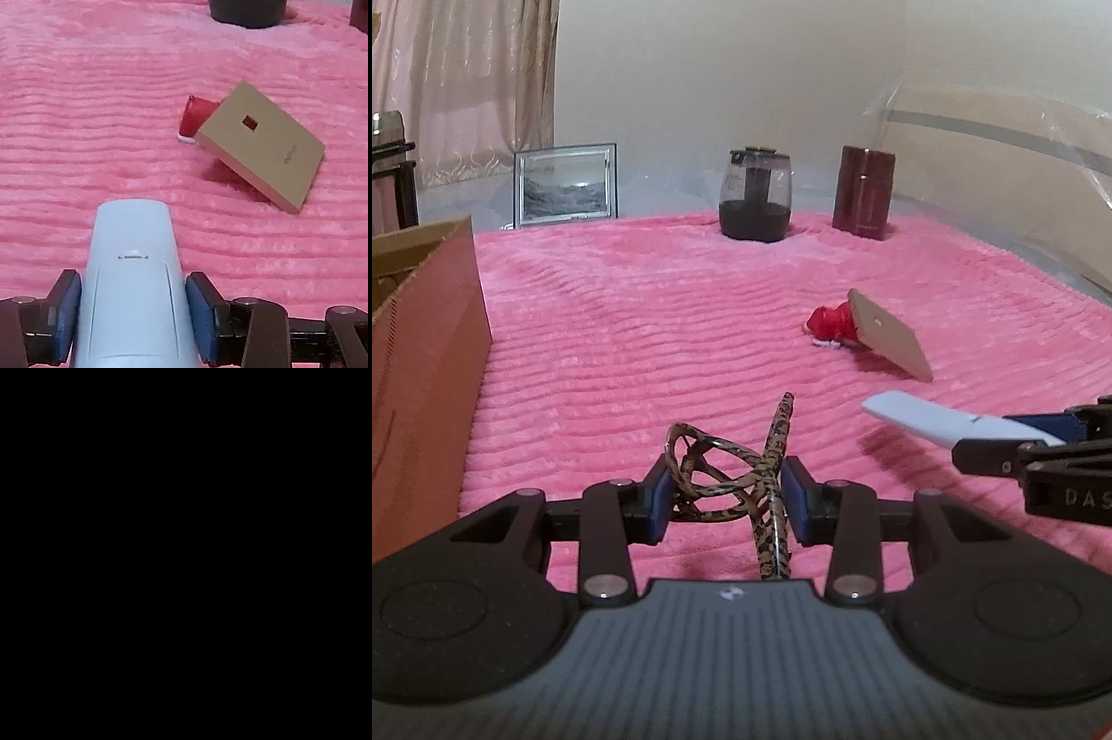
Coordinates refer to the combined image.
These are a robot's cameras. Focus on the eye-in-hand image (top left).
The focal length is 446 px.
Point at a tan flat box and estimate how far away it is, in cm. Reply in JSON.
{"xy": [262, 146], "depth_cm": 30.8}
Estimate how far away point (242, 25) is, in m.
0.619
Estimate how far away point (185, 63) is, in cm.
47.7
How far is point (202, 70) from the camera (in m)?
0.455
